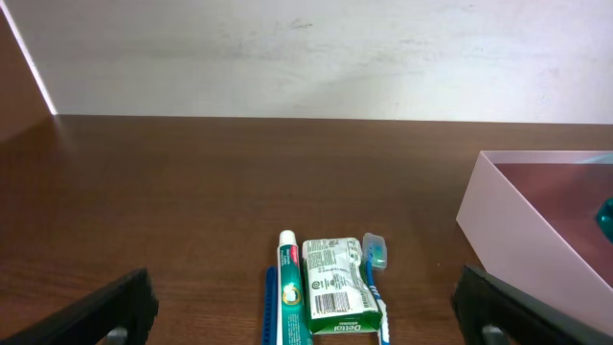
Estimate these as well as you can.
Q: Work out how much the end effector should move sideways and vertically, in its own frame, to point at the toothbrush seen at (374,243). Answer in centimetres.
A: The gripper should go 6.9 cm to the right and 13.3 cm down.
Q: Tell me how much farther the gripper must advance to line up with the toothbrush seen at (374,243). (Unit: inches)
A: Approx. 7.2 in.
